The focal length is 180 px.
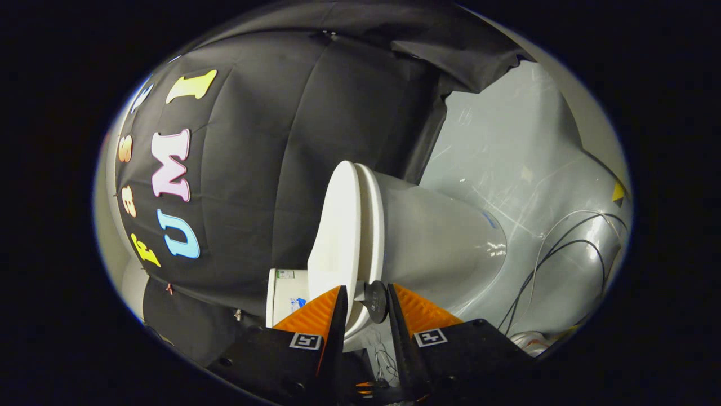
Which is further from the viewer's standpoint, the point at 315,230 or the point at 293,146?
the point at 315,230

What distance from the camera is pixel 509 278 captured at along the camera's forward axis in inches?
11.41

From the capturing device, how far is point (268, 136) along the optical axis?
1.835ft

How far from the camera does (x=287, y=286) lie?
515 millimetres

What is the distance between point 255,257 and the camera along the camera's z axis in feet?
2.580

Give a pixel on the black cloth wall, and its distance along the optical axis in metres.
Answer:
(270,141), 0.571 metres

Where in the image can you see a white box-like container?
(286, 294)

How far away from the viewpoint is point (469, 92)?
1.670 ft

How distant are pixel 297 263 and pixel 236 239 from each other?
34.4cm

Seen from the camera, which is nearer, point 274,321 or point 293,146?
point 274,321

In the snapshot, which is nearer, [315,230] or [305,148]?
[305,148]

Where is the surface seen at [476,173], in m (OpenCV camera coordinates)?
(0.327, -0.123, 0.464)

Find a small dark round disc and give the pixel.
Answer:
(376, 301)

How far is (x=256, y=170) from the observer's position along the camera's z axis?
1.991 ft

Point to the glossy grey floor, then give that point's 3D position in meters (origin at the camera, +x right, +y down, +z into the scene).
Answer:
[507, 158], at (0.372, -0.157, 0.361)

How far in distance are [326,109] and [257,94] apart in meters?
0.283

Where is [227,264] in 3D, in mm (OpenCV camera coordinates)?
(-751, 338, 754)

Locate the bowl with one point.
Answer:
[439, 242]

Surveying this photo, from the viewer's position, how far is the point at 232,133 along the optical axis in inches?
19.75

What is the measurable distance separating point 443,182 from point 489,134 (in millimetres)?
257

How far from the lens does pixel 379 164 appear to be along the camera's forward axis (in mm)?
736

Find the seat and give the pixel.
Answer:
(370,220)

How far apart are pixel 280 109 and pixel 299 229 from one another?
0.578 meters
